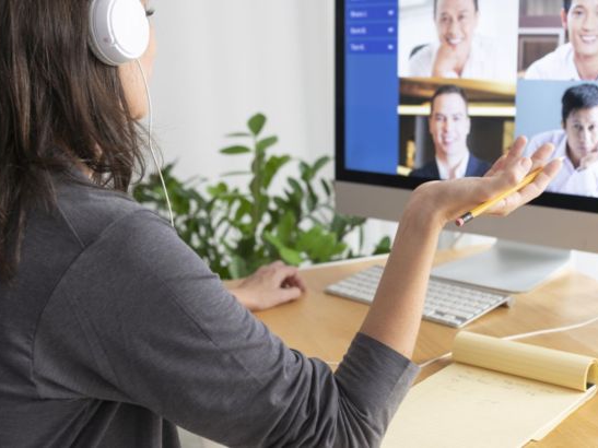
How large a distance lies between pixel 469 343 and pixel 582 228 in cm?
30

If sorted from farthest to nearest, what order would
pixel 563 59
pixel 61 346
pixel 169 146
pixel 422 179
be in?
pixel 169 146
pixel 422 179
pixel 563 59
pixel 61 346

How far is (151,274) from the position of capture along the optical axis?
0.68 m

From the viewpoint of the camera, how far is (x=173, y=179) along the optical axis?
2.13m

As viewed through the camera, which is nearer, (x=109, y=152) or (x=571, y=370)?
(x=109, y=152)

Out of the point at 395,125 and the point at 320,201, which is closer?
the point at 395,125

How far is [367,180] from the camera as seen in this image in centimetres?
145

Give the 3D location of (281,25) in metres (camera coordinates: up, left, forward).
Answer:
(0.62, 0.05, 2.71)

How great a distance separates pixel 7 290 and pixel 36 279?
0.03 metres

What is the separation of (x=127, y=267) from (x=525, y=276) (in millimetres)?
818

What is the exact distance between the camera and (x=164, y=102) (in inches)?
104

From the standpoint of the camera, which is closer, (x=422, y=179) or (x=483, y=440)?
(x=483, y=440)

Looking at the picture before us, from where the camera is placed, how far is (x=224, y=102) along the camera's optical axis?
2706 mm

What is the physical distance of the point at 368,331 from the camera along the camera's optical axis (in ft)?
2.61

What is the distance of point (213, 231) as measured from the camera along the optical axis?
2.03m

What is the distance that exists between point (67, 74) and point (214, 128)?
197cm

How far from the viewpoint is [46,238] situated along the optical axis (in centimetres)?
69

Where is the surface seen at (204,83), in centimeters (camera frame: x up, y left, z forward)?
(43, 29, 267)

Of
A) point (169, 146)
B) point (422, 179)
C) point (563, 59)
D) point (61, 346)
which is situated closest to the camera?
point (61, 346)

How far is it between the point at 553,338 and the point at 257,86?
1.80 metres

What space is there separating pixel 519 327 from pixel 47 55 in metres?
0.71

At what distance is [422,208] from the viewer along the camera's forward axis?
32.4 inches

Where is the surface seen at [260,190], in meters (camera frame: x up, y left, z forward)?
(0.08, 0.09, 1.99)
